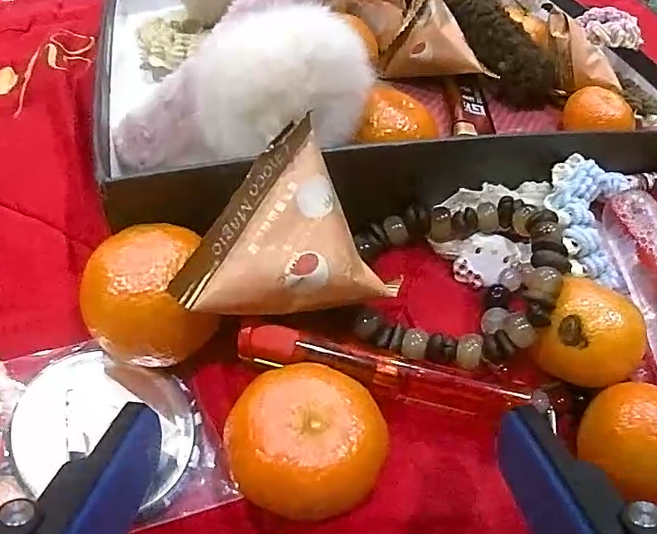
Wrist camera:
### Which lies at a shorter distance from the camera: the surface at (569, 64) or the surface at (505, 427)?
surface at (505, 427)

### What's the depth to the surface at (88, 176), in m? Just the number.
0.181

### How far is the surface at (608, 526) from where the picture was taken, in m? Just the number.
0.067

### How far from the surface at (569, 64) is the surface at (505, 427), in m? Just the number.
0.204

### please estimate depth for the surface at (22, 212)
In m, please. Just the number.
0.168

